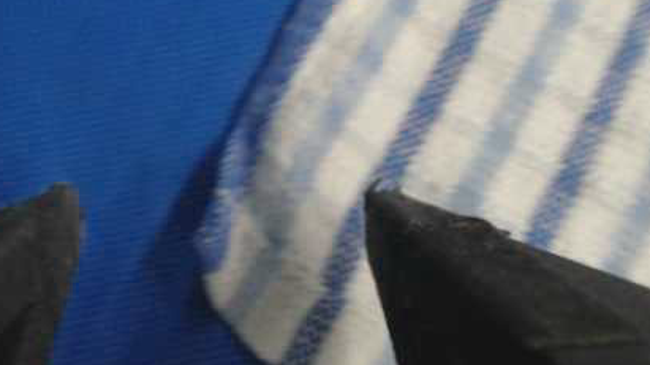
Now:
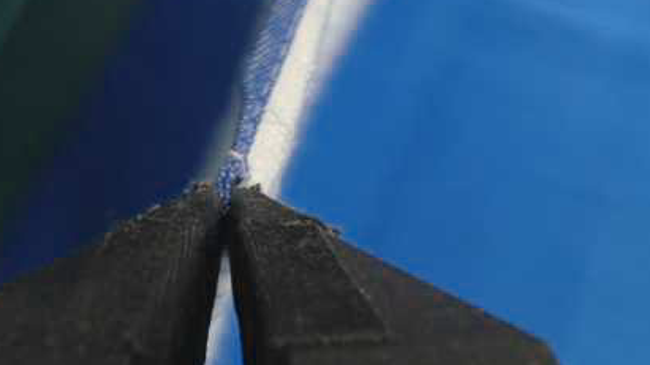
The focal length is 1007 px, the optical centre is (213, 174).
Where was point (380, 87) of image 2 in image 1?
out of view
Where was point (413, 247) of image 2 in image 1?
out of view
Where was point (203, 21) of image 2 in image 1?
out of view
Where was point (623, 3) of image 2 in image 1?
out of view
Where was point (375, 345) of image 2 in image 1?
on the gripper
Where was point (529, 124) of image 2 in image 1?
out of view
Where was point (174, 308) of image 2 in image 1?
on the gripper
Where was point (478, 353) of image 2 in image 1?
on the gripper
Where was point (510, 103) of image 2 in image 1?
out of view
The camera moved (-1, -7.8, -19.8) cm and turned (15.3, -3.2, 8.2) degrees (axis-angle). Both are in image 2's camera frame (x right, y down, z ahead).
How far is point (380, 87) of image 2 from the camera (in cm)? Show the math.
Same point in image 1: out of view, so can't triangulate
Depth ≈ 42.8 cm
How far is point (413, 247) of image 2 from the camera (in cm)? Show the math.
Same point in image 1: out of view, so can't triangulate
Depth ≈ 38.7 cm
